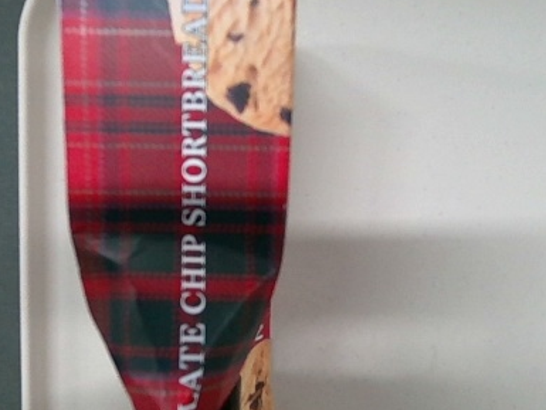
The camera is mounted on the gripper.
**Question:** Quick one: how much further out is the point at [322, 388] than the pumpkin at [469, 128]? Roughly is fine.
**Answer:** The camera can't see the pumpkin from here.

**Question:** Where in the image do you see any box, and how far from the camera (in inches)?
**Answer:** [177, 212], 3 inches

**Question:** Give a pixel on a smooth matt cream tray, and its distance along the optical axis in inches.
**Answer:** [489, 226], 8 inches

